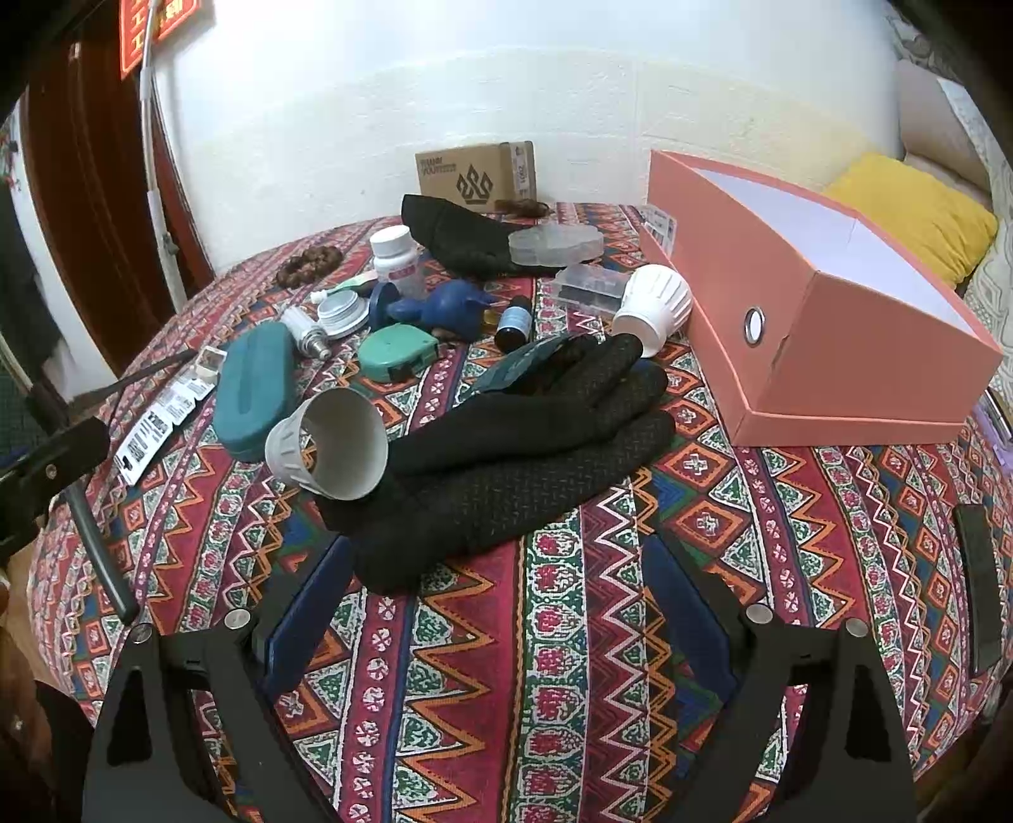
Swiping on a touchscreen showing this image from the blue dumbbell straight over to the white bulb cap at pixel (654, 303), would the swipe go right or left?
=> right
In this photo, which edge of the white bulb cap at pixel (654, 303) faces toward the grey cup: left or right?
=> left
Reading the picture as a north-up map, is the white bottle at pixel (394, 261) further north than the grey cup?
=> yes
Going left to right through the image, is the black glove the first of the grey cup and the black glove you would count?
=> no
